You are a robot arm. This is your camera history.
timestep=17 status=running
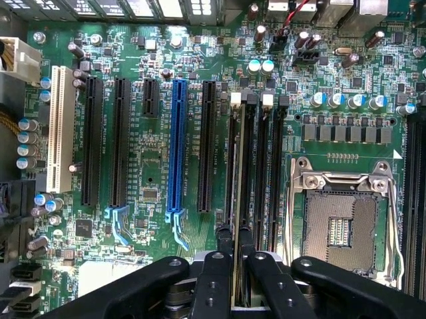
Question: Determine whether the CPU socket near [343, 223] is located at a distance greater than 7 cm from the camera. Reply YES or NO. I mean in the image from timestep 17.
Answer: YES

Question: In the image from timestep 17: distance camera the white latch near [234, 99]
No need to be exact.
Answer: 17 cm

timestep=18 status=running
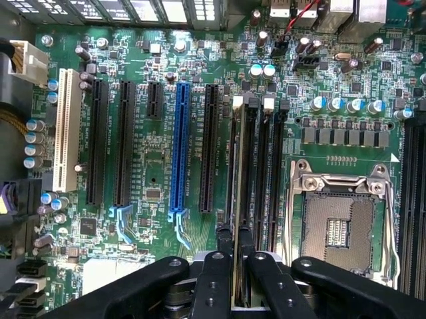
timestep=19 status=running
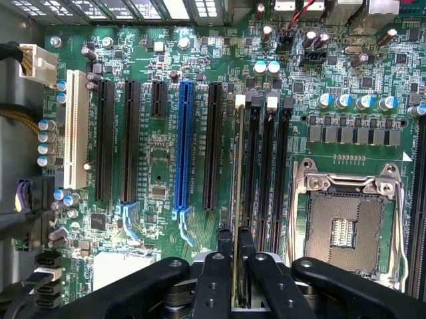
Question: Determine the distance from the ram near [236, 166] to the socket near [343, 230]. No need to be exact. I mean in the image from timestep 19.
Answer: 9 cm

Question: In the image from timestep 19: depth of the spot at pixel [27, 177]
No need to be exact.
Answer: 20 cm

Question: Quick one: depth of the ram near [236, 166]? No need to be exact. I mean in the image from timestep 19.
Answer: 19 cm

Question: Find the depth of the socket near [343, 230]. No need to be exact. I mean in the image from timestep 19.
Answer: 18 cm

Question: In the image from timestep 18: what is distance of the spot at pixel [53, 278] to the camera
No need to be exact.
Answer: 19 cm

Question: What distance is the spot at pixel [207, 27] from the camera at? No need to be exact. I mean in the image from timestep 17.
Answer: 19 cm

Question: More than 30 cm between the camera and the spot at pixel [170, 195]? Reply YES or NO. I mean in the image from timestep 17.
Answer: NO

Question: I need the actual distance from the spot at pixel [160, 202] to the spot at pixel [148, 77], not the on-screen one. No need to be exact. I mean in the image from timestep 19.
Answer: 9 cm

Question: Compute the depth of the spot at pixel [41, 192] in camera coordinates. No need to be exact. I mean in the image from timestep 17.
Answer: 19 cm

